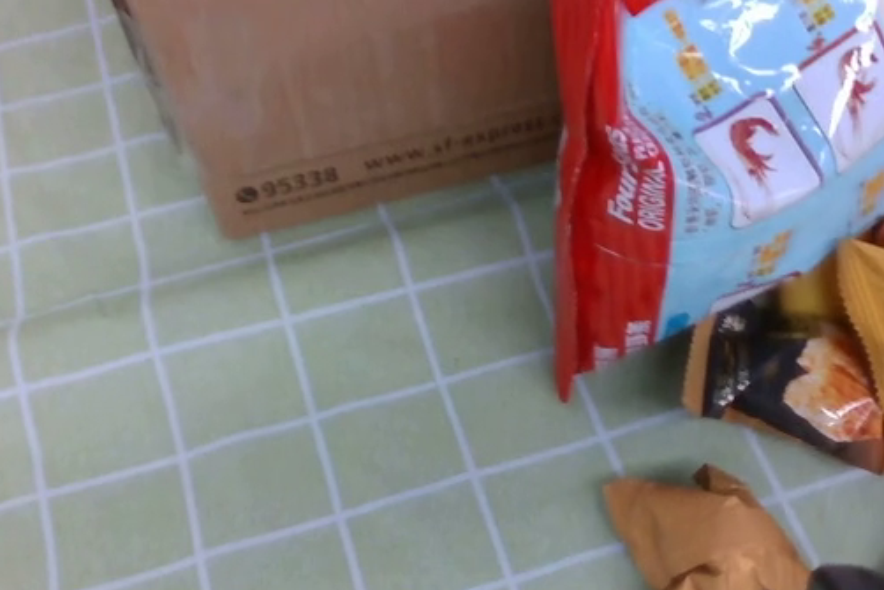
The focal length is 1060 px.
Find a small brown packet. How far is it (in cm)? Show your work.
Pixel: (708, 548)
Opposite edges: (633, 555), (778, 526)
Size in pixels = √((778 - 633)² + (555 - 526)²) = 148 px
Real size ≈ 4.7 cm
Depth = focal length · real size / size in pixels = 1060 · 4.7 / 148 = 33.7 cm
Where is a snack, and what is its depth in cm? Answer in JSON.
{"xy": [759, 103], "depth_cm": 31.1}
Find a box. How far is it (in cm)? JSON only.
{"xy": [331, 76], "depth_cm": 36.1}
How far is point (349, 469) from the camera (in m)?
0.373
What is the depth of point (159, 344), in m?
0.402
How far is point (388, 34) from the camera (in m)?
0.352
